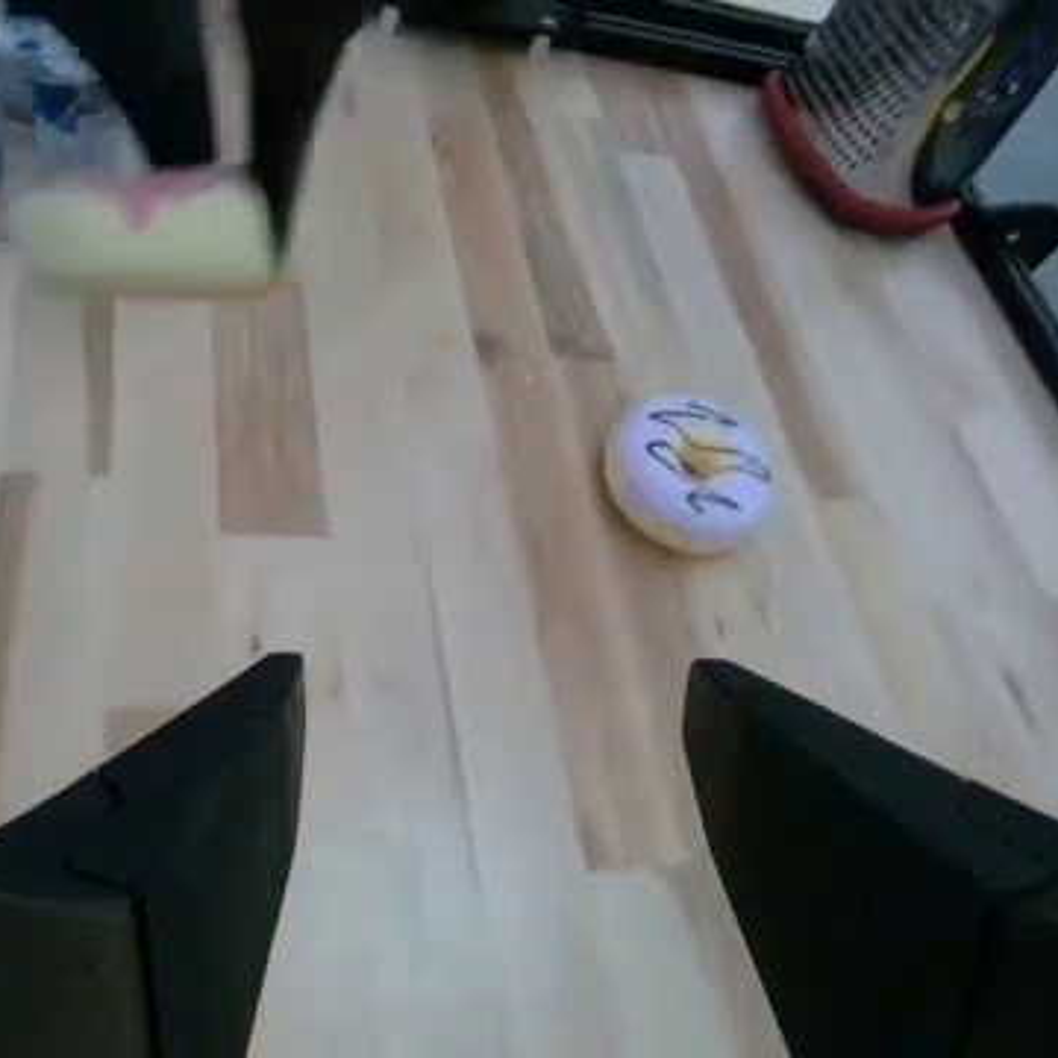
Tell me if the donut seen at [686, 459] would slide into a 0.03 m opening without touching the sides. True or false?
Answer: false
